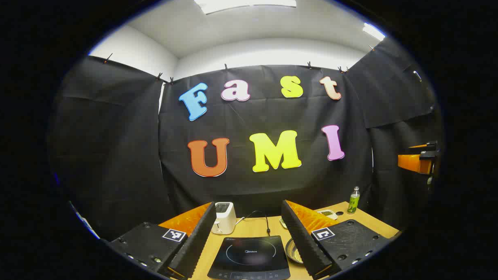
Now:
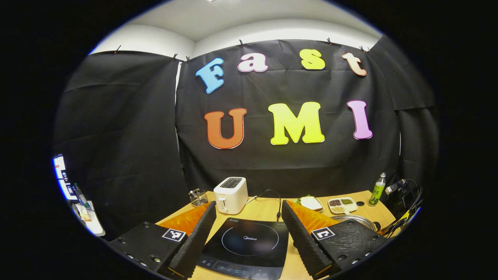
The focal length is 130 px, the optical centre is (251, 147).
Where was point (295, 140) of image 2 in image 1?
[275, 167]
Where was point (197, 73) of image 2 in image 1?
[181, 97]
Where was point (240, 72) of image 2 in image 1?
[223, 101]
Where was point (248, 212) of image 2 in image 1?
[240, 231]
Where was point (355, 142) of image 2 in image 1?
[329, 163]
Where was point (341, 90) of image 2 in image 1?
[316, 117]
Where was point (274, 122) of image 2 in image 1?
[255, 151]
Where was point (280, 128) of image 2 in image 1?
[261, 157]
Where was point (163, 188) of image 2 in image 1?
[152, 214]
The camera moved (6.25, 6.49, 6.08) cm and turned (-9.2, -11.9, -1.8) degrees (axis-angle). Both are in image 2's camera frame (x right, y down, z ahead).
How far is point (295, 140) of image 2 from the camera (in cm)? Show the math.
In image 1: (275, 167)
Lens distortion: small
Corrected for the turn = (275, 167) rotated by (9.2, 11.9, 1.8) degrees = (304, 148)
Parallax in x = 304 - 295 = 9 px, too small to triangulate
Estimated depth ≈ 74.7 cm
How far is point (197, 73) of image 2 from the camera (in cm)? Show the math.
In image 1: (181, 97)
Lens distortion: too large to triangulate
Estimated depth ≈ 82.2 cm
